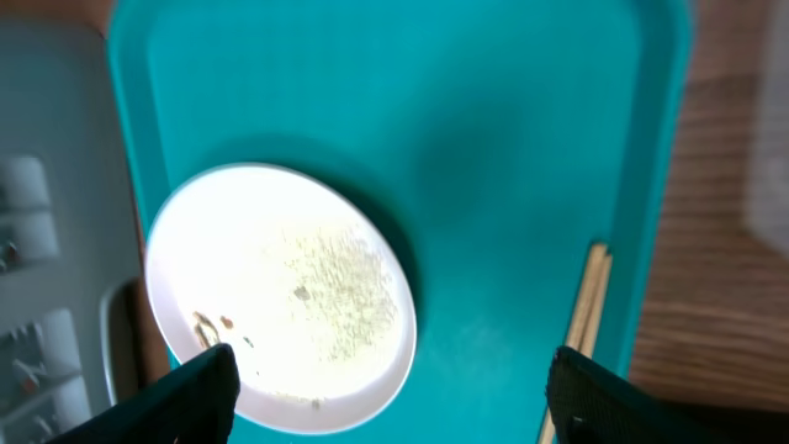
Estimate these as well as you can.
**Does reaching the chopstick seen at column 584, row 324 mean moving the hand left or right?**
Right.

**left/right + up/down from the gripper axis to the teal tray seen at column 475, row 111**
Right by 1.7 in, up by 1.4 in.

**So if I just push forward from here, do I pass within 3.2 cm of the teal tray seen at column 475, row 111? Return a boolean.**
False

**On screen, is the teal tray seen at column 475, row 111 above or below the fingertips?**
Above.

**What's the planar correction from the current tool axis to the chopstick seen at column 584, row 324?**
Right by 4.3 in, down by 3.0 in.

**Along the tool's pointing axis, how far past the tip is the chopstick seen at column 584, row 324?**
4.3 in.

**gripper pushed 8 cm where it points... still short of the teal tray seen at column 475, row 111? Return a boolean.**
True

